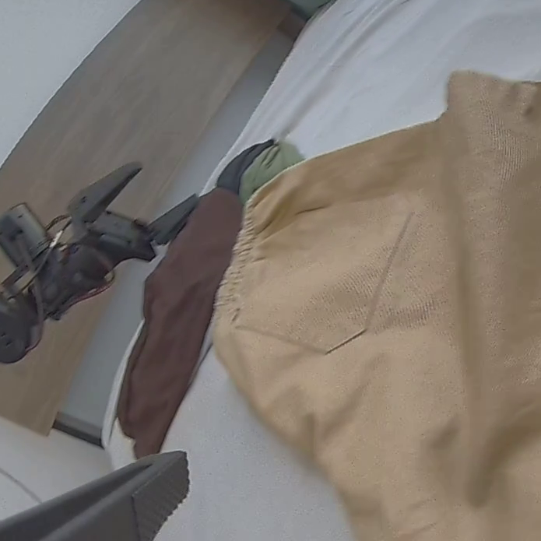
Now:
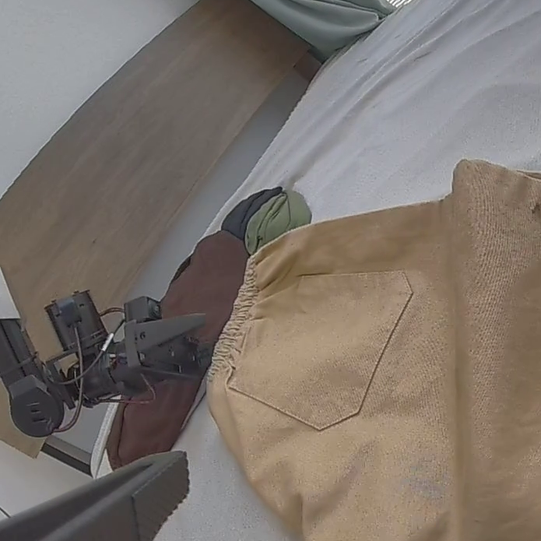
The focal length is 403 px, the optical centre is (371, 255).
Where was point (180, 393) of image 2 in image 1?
[186, 346]
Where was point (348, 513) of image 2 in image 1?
[360, 422]
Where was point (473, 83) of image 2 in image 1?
[461, 18]
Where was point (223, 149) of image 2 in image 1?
[213, 113]
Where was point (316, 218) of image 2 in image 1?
[311, 156]
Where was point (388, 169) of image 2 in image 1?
[380, 107]
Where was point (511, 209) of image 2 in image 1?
[503, 111]
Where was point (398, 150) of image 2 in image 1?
[389, 89]
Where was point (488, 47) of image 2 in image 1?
out of view
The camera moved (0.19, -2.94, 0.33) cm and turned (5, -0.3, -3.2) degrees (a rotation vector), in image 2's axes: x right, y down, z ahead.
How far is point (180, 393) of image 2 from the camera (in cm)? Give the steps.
Same point in image 1: (186, 346)
Lens distortion: too large to triangulate
Estimated depth ≈ 45.8 cm
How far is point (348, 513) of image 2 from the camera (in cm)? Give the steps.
Same point in image 1: (360, 422)
Lens distortion: too large to triangulate
Estimated depth ≈ 18.1 cm
